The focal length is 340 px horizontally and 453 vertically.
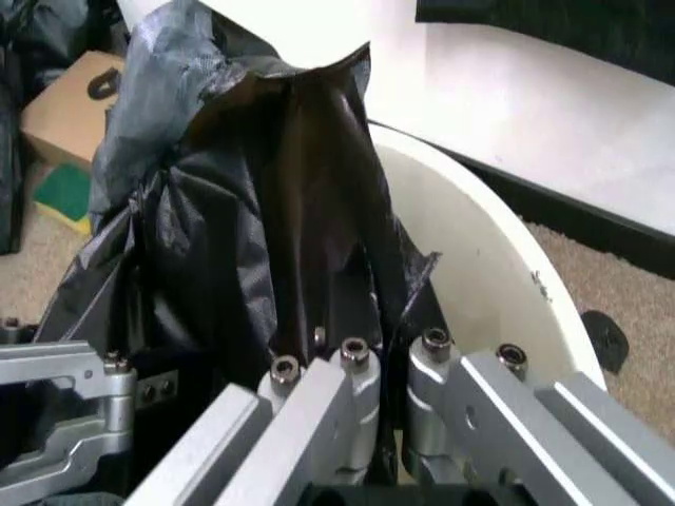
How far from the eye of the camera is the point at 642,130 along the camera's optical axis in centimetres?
38.8

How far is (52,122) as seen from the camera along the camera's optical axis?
56.8 cm

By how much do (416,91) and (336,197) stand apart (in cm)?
42.2

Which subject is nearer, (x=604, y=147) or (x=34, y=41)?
(x=604, y=147)

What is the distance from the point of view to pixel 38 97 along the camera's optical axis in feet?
1.961

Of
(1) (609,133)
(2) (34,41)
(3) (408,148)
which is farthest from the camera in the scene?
(2) (34,41)

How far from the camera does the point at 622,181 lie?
0.431 m

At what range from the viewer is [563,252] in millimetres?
494

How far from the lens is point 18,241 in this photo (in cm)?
51.0

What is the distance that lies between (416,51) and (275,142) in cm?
39.6

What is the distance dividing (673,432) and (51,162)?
36.06 inches

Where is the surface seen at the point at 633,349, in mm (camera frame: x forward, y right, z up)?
(426, 377, -88)

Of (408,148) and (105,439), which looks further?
(408,148)

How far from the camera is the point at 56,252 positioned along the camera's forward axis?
50.8 centimetres

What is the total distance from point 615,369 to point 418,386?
464mm

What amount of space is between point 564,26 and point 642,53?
71mm

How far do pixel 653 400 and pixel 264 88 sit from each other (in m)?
0.511

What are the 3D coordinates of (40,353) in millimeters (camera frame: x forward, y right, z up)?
(123, -106, -27)

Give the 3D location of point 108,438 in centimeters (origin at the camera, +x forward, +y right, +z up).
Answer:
(13.7, -9.1, -5.5)

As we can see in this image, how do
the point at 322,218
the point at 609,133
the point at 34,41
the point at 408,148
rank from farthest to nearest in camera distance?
the point at 34,41 → the point at 609,133 → the point at 408,148 → the point at 322,218

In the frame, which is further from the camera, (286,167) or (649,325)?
(649,325)

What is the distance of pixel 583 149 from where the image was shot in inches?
16.93

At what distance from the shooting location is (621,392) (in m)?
0.401
